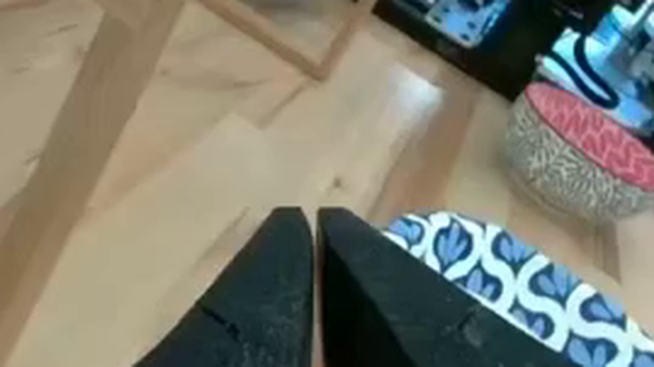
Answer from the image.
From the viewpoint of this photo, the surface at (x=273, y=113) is 504 millimeters away.
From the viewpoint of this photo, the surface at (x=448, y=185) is 556 millimeters away.
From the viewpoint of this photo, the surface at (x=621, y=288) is 570 millimeters away.
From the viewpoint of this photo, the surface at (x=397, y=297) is 80 millimeters away.
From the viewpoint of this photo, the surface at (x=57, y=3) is 463 millimeters away.
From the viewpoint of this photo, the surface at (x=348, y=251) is 92 millimeters away.
